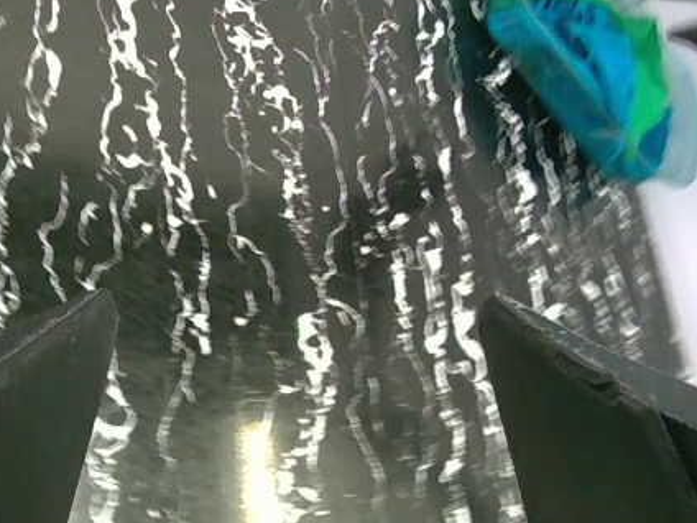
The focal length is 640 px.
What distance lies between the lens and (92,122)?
1.346 feet

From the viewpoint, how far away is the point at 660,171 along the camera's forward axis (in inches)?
30.59

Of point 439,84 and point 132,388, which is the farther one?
point 439,84

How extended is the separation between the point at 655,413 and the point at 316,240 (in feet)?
1.397

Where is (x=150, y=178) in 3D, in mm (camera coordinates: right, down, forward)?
(-135, -57, 427)

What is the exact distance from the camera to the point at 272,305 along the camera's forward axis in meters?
0.463

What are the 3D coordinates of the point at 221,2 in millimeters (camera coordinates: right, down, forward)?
(-104, -212, 506)

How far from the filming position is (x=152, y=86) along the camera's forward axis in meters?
0.445

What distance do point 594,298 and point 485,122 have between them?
0.757 ft

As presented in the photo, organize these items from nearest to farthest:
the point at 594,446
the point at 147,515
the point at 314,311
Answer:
the point at 594,446 → the point at 147,515 → the point at 314,311

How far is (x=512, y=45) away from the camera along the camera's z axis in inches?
28.44

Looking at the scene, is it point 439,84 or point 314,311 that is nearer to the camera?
point 314,311

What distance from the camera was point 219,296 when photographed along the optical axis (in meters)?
0.438

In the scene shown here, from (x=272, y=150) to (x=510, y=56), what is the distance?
373 mm

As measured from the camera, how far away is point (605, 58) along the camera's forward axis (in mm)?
708

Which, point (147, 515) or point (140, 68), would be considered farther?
point (140, 68)

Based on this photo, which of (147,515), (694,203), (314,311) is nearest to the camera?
(147,515)

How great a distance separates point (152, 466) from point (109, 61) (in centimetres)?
27.0

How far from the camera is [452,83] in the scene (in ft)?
2.216

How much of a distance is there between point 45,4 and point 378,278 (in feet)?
1.055

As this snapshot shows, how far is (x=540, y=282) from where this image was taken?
0.676 meters

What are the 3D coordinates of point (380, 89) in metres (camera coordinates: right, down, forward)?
(0.030, -0.162, 0.600)

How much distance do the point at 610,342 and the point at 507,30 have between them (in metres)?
0.365
